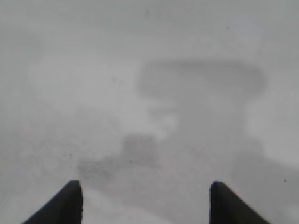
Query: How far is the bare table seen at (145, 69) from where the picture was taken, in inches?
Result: Depth: 8.9 in.
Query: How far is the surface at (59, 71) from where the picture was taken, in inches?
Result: Depth: 9.3 in.
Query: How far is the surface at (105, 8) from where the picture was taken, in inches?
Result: Depth: 9.1 in.
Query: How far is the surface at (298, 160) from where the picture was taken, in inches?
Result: Depth: 8.3 in.
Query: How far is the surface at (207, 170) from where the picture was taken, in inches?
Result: Depth: 8.7 in.
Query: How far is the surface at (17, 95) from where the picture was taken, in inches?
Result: Depth: 9.5 in.
